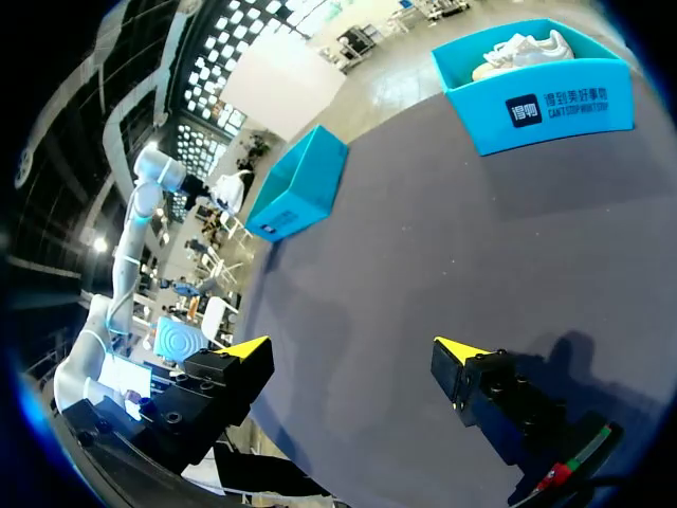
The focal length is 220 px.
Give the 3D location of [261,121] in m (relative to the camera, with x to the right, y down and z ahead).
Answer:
(-2.595, -3.931, 5.031)

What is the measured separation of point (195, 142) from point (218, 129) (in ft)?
3.423

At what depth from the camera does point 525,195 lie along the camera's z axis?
0.797 feet

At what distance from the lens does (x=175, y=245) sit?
5482 mm

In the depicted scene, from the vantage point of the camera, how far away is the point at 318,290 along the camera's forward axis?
50.7cm

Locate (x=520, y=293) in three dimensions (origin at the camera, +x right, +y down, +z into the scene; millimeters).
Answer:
(204, 41, 213)

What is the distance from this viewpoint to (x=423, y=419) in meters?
0.231

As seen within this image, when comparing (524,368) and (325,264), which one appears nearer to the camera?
(524,368)

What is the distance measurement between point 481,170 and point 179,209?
8473mm

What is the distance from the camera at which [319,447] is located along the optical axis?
316 mm

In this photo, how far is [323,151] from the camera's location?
0.622m

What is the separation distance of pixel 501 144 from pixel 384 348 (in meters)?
0.394

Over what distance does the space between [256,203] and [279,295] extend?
41.7 cm

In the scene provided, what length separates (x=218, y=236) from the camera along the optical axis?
6225 millimetres

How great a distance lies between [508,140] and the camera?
0.263 metres

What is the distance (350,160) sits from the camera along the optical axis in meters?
0.659

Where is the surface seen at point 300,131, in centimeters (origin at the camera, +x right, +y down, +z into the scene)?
(-145.5, -355.4, 532.3)

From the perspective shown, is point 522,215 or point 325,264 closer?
point 522,215

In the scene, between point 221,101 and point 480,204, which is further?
point 221,101

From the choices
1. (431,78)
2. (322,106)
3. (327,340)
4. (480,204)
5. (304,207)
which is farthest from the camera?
(322,106)

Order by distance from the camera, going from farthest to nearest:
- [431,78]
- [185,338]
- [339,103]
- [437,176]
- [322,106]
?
1. [322,106]
2. [339,103]
3. [185,338]
4. [431,78]
5. [437,176]

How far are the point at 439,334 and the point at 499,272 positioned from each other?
0.381 ft

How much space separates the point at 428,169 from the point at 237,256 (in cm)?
488.7
